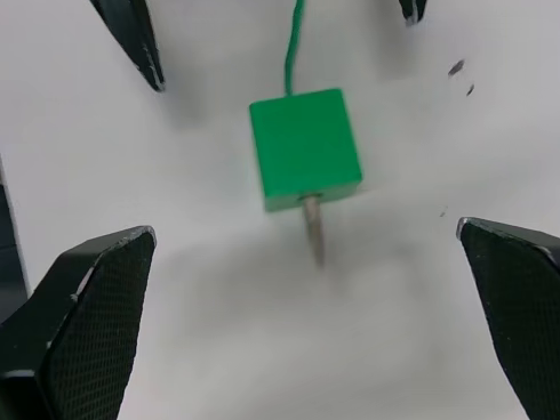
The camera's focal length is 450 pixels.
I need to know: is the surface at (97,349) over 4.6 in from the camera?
Nope

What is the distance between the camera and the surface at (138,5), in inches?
Maybe 4.6 in.

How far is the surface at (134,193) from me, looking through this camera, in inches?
That's 5.9 in.

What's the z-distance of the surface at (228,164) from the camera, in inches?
I'd estimate 6.0 in.

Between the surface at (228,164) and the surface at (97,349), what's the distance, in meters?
Looks like 0.092 m.

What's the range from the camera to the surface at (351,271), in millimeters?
Roughly 146 mm.

